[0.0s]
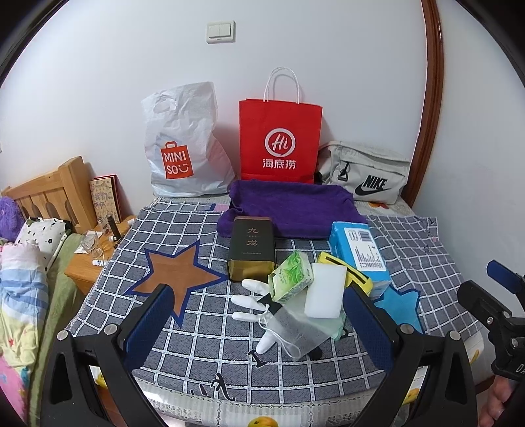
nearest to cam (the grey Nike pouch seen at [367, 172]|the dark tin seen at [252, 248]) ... the dark tin
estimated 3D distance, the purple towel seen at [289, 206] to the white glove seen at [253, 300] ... 31 cm
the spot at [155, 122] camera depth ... 41 cm
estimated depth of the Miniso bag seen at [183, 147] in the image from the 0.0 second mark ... 45 cm
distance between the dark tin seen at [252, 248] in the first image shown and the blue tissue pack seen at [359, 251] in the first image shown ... 20 cm
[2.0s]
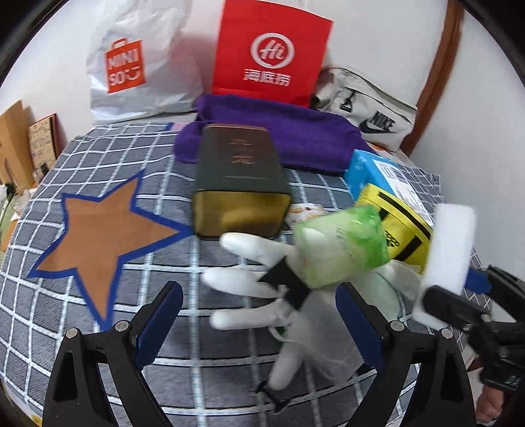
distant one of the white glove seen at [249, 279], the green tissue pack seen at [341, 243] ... the white glove
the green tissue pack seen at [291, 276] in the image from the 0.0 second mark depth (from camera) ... 28 cm
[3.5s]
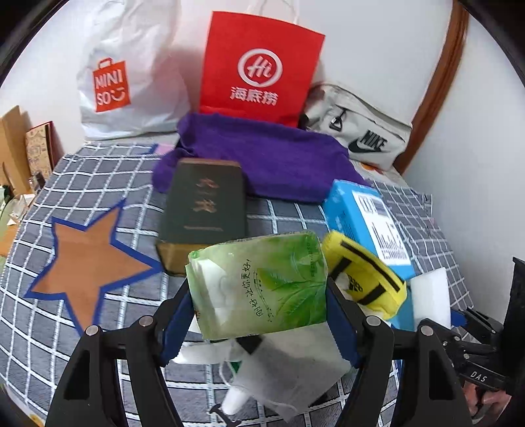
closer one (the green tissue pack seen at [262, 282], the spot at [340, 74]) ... the green tissue pack seen at [262, 282]
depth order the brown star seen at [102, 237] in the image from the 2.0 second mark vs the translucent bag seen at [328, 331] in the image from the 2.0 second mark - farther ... the brown star
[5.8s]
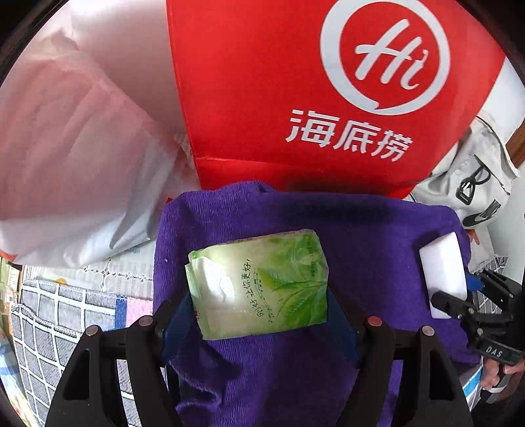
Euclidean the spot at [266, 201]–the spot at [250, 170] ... 3 cm
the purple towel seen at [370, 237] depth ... 18 cm
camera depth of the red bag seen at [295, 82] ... 8 cm
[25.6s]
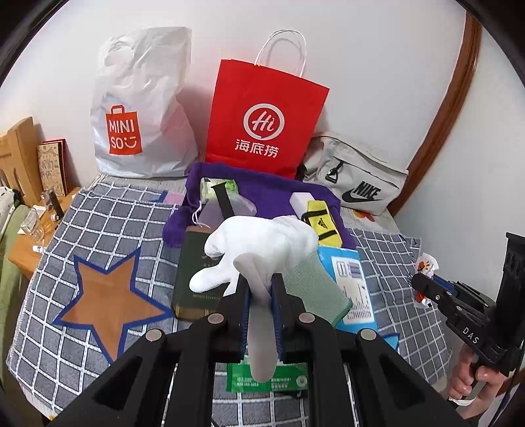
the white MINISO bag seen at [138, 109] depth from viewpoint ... 25 cm
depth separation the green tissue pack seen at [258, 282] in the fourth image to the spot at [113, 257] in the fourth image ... 5 cm
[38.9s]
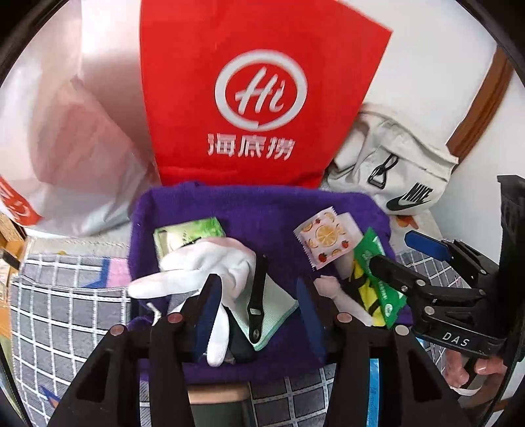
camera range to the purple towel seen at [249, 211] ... 26 cm
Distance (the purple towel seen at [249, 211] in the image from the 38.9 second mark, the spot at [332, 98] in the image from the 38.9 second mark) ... 17 cm
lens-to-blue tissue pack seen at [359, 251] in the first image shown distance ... 35 cm
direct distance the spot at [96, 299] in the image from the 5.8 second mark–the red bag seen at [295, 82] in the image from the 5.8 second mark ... 22 cm
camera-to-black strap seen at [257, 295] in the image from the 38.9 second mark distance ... 20 cm
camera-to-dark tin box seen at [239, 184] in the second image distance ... 15 cm
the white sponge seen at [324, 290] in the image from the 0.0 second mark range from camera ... 27 cm
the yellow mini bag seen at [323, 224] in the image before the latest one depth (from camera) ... 39 cm
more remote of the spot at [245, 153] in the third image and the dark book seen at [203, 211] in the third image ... the spot at [245, 153] in the third image
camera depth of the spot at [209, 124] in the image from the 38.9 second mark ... 18 cm
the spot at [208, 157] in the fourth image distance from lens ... 14 cm
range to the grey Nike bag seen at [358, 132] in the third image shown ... 41 cm
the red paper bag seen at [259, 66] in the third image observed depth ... 30 cm
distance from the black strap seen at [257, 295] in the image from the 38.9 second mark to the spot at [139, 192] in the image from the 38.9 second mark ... 19 cm
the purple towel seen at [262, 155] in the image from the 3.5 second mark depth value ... 36 cm
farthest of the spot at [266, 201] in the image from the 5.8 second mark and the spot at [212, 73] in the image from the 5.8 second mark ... the spot at [266, 201] in the image from the 5.8 second mark
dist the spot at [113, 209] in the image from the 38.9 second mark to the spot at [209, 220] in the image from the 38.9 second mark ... 12 cm
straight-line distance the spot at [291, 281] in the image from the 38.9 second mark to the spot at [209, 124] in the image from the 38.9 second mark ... 19 cm
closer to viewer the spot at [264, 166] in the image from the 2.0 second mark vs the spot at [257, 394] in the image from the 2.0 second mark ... the spot at [257, 394] in the image from the 2.0 second mark
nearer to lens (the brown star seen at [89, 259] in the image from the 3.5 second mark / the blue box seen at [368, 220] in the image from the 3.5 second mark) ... the brown star
